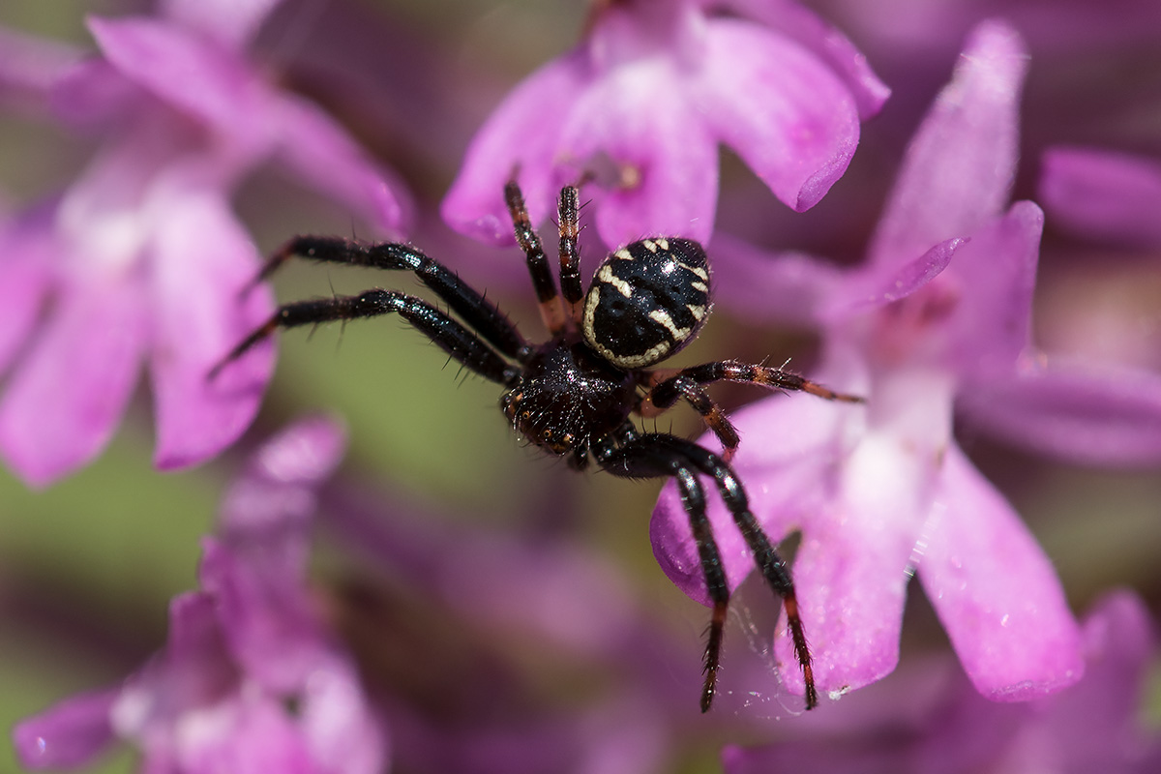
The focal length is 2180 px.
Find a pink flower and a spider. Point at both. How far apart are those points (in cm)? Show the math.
Pink flower: pixel (904, 431), depth ≈ 3.9 cm
Spider: pixel (585, 372), depth ≈ 4.4 cm
Gap in the image plane ≈ 0.6 cm
Depth gap = 4.4 - 3.9 = 0.5 cm
Straight-line distance = √(gap in the image plane² + depth gap²) = √(0.6² + 0.5²) = 0.8 cm
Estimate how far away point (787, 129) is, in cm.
3.7
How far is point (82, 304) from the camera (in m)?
0.04
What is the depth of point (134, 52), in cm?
3.9
